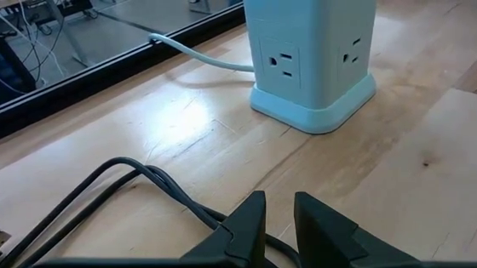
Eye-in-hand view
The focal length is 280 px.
What would it take, sideways and vertically, for the arm to point at the white cube power hub at pixel (311, 34)? Jog 2.3 cm right and 6.7 cm up.
Please report the distance between the lens and the white cube power hub at pixel (311, 34). That's 15.6 cm.
